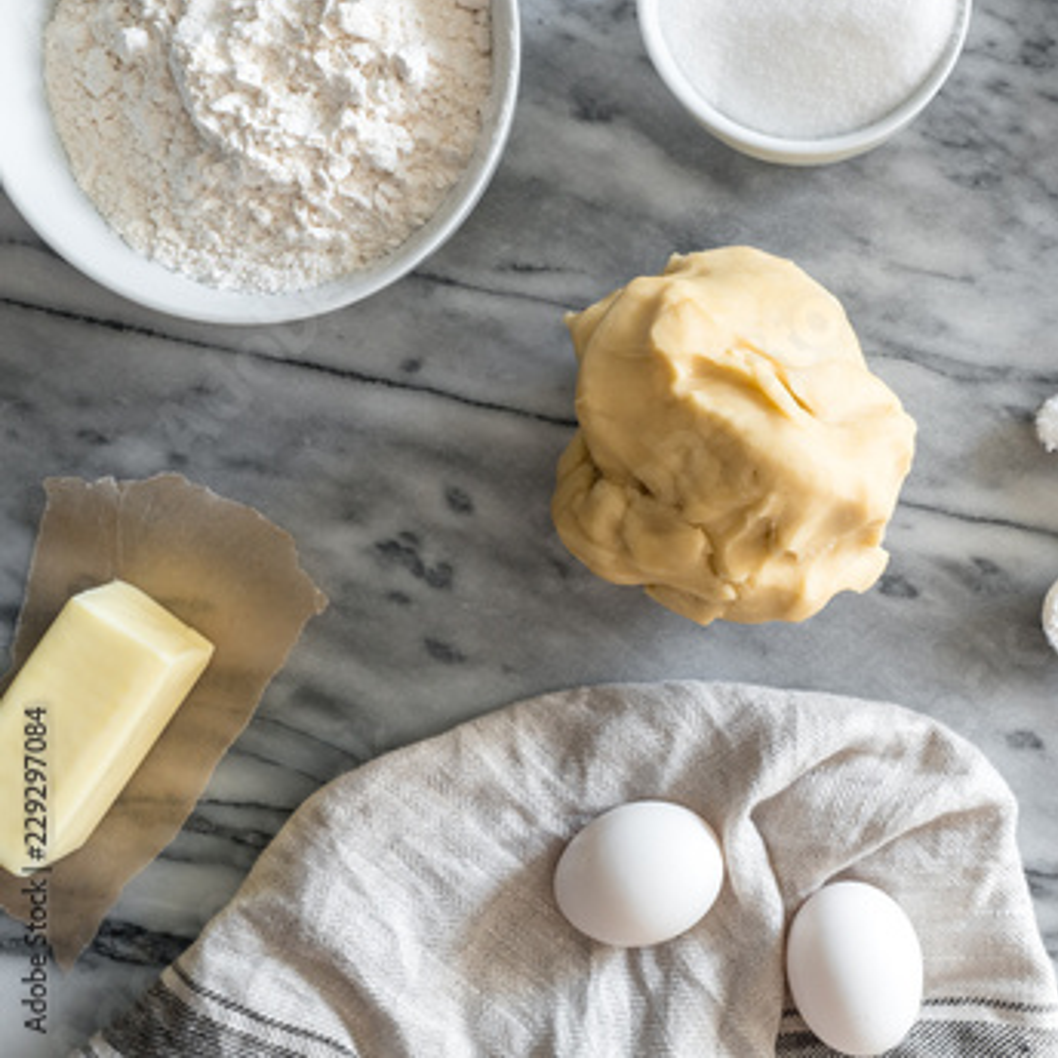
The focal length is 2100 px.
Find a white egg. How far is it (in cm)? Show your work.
Pixel: (641, 875)
Edge pixels: (558, 905), (718, 847)
Apparent size = √((718 - 558)² + (905 - 847)²) = 170 px
Actual size ≈ 5.6 cm
Depth = focal length × actual size / apparent size = 2100 × 5.6 / 170 = 69.2 cm
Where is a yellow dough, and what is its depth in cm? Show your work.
Pixel: (730, 441)
Edge pixels: (668, 262), (788, 619)
Apparent size = √((788 - 668)² + (619 - 262)²) = 377 px
Actual size ≈ 11.5 cm
Depth = focal length × actual size / apparent size = 2100 × 11.5 / 377 = 64.1 cm
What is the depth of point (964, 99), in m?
0.726
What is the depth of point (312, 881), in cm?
70.2
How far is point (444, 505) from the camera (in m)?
0.724
